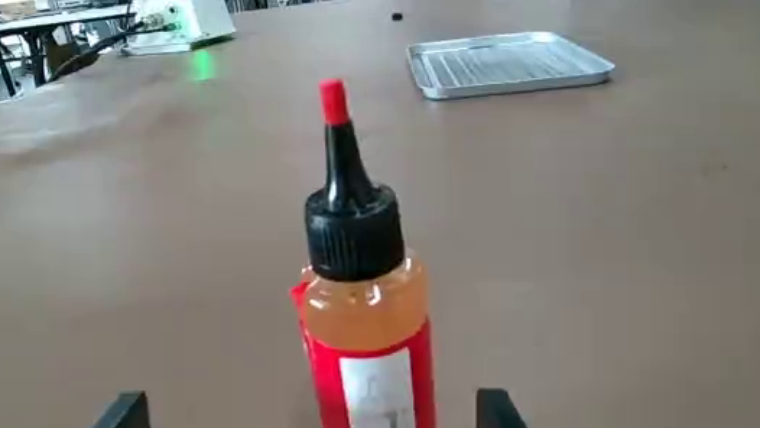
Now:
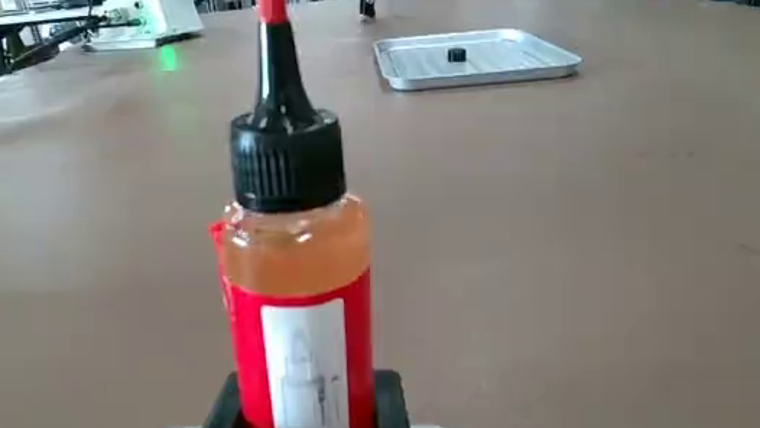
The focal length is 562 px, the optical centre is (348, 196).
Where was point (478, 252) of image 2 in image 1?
[520, 271]
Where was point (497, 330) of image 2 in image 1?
[541, 349]
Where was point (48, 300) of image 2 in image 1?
[124, 315]
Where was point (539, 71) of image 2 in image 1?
[572, 79]
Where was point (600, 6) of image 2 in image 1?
[633, 3]
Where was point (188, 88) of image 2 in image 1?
[227, 97]
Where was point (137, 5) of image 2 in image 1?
[172, 10]
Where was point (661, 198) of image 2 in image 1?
[695, 216]
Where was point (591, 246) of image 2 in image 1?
[628, 266]
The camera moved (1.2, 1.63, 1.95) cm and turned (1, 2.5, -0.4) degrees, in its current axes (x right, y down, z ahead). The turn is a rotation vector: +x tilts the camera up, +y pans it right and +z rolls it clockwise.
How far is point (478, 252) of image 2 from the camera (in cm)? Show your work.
Same point in image 1: (520, 271)
Lens distortion: small
Without the rotation = (520, 271) rotated by (-1, -2.5, 0.4) degrees = (493, 281)
Disparity in y = 281 - 252 = 29 px
Pixels from centre = 281 - 196 = 85 px
Depth = (focal length × move down - pixels from centre × move ahead) / disparity = (562 × 1.63 - 85 × 1.95) / 29 = (916.06 - 165.75) / 29 = 750.31 / 29 = 25.9 cm
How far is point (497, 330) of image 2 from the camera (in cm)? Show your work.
Same point in image 1: (541, 349)
Lens distortion: small
Without the rotation = (541, 349) rotated by (-1, -2.5, 0.4) degrees = (514, 359)
Disparity in y = 359 - 330 = 29 px
Pixels from centre = 359 - 196 = 163 px
Depth = (focal length × move down - pixels from centre × move ahead) / disparity = (562 × 1.63 - 163 × 1.95) / 29 = (916.06 - 317.85) / 29 = 598.21 / 29 = 20.6 cm
